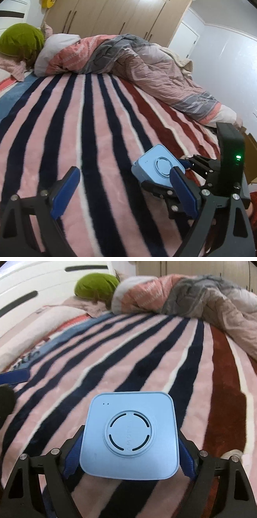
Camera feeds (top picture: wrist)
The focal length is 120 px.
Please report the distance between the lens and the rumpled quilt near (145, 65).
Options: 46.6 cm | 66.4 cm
66.4 cm
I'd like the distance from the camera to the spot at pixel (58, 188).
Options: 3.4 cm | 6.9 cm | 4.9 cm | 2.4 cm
6.9 cm
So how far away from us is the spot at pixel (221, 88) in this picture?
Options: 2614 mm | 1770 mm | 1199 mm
1770 mm
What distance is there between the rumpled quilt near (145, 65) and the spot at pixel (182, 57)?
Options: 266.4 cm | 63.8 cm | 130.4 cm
266.4 cm
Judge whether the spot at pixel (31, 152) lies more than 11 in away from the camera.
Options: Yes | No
No
